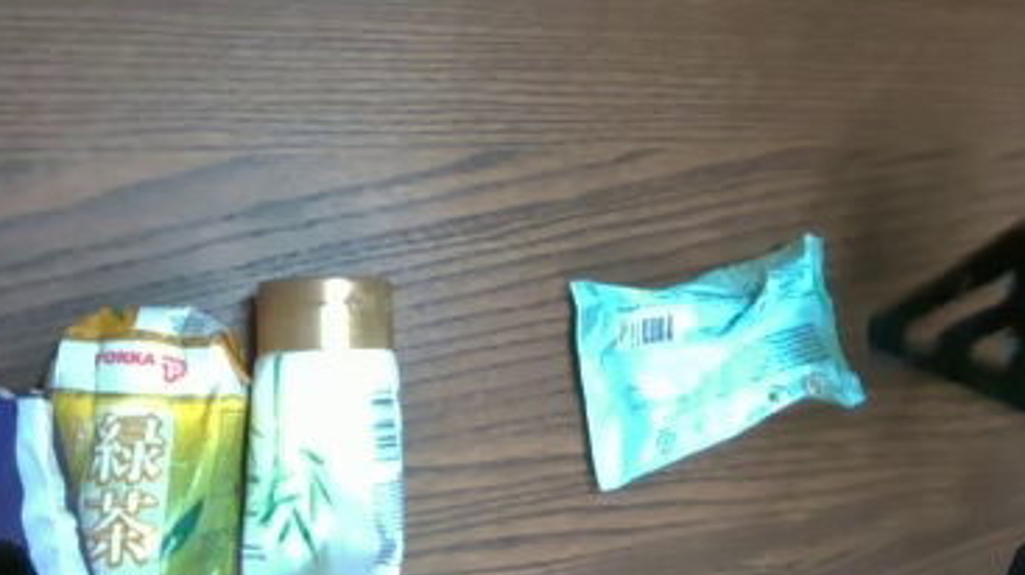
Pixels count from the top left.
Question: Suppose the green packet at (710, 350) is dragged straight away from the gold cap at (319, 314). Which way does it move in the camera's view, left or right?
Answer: right

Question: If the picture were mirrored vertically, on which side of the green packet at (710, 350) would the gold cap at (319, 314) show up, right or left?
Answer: left

